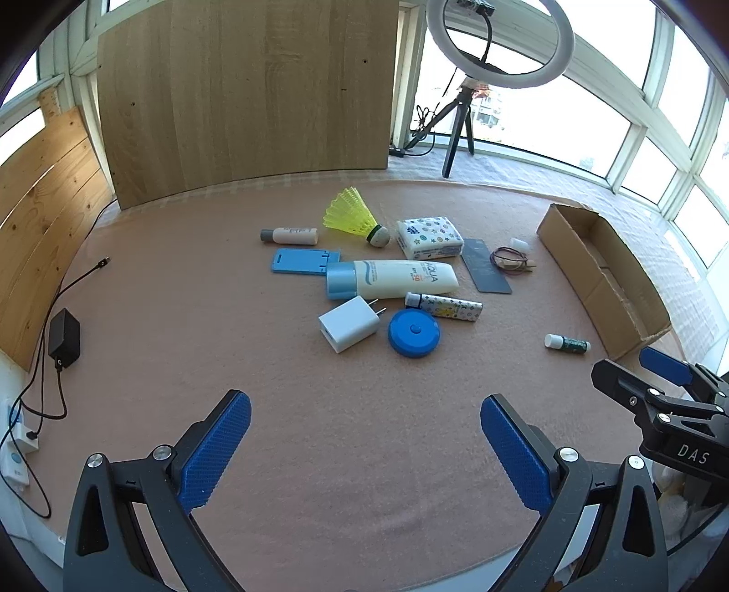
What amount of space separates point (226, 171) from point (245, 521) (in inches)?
19.90

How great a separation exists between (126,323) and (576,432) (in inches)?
20.82

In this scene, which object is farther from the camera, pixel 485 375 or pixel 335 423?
pixel 485 375

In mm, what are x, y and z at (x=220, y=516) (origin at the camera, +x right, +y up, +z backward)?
(-119, -167, -161)

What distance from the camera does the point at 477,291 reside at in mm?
315

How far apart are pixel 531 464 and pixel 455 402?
181mm

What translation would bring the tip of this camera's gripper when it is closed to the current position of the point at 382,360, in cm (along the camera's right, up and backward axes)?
(1.6, -1.1, -12.6)

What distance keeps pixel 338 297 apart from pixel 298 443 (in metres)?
0.142

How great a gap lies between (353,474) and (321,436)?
0.041m

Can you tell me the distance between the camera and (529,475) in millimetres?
63

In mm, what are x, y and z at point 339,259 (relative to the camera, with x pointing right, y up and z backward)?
(-31, 60, -324)

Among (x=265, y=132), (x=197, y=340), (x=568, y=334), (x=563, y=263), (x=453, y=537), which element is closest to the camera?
(x=453, y=537)

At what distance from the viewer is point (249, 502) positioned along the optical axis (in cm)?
17.2

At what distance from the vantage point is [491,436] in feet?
0.305

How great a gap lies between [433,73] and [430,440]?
0.657 meters

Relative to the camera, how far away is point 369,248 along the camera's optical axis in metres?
0.339

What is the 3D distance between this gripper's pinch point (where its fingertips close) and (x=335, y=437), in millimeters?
110

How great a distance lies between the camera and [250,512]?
0.168 meters

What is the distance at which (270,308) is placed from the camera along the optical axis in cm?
27.9

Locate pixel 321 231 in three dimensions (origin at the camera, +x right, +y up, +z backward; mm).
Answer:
(-58, 104, -354)

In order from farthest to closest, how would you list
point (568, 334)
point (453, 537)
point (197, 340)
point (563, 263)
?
point (563, 263), point (568, 334), point (197, 340), point (453, 537)

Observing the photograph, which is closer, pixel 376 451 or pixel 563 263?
pixel 376 451

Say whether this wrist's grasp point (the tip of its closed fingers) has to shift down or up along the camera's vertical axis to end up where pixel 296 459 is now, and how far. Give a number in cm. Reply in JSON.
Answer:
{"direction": "down", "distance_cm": 8.5}

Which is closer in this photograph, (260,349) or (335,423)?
(335,423)

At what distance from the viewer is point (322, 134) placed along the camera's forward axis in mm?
404

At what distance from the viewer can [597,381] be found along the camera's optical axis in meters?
0.125

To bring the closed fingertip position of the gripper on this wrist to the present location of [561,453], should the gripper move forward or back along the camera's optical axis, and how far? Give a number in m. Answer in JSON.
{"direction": "back", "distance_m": 0.069}
